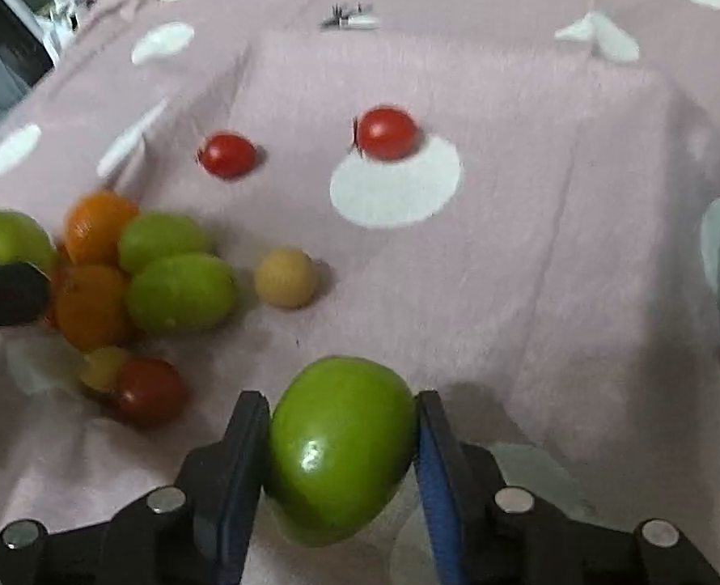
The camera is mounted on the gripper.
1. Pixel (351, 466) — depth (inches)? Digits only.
3.7
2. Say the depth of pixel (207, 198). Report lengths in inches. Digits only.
10.7
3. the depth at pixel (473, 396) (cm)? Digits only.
16.9
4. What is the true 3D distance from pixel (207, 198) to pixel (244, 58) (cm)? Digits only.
11.9
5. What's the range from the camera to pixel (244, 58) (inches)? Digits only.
12.4
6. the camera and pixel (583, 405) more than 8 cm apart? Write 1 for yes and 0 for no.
1
